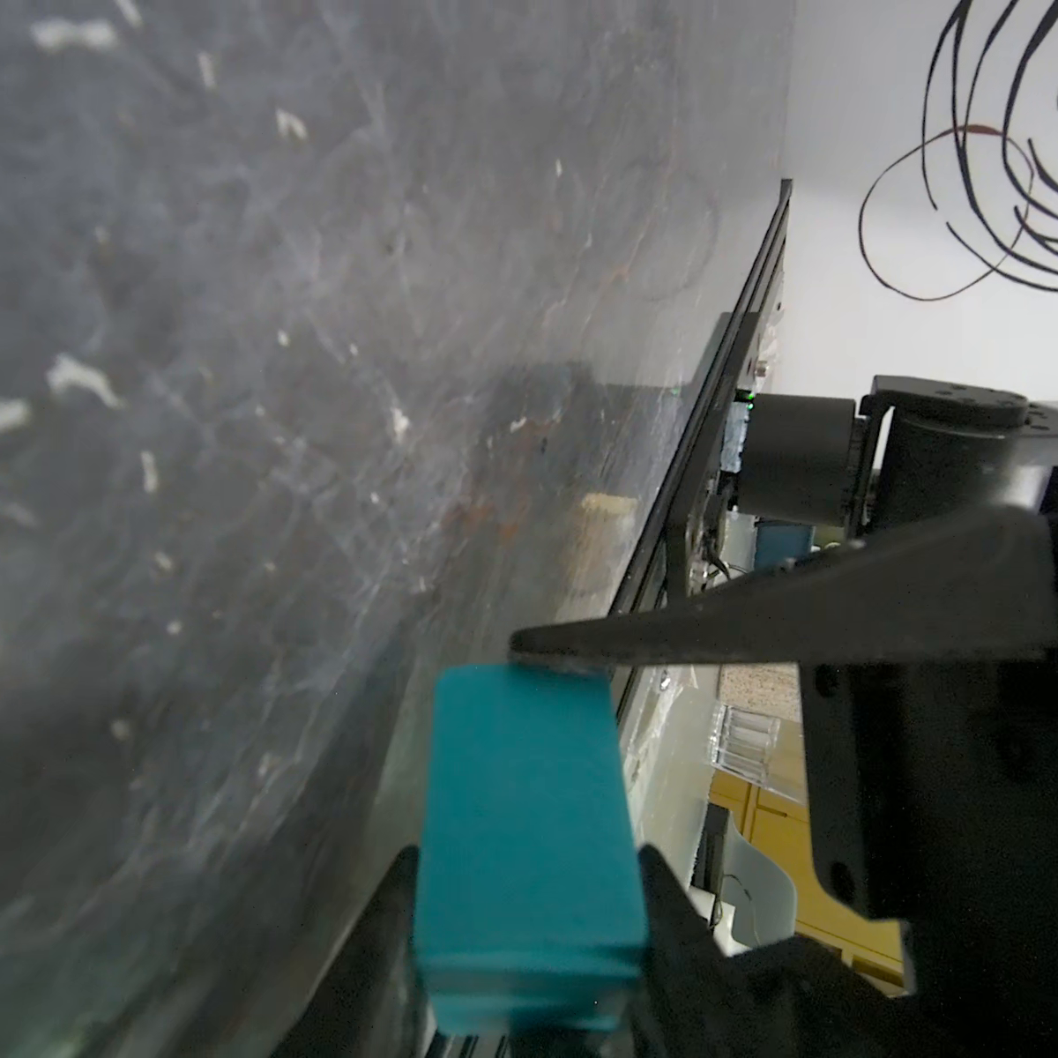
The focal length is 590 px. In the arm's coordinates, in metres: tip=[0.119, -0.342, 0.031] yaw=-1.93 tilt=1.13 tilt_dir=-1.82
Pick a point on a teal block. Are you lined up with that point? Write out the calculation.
Teal block: pixel (528, 823)
Spot straight below the gripper: (403, 818)
Gap right in the picture ≈ -0.006 m, ignoring height (the point only appears right of the landing spot because of the viewpoint)
Gap up in the picture ≈ 0.016 m
Picture right, in the arm's axes = (cos(yaw), sin(yaw)) = (cos(-1.93), sin(-1.93)) = (-0.352, -0.936)
Picture up, in the arm's axes = (-sin(yaw), cos(yaw)) = (0.936, -0.352)
Move = gap right × picture right + gap up × picture up = -0.006 × (-0.352, -0.936) + 0.016 × (0.936, -0.352) = (0.017, 0.000) m
New position = tip + move = (0.119, -0.342) + (0.017, 0.000) = (0.136, -0.342) m
Length of the move = √(0.017² + 0.000²) = 0.017 m
Lined up (within 0.02 m)? 0.017 < 0.02, so yes
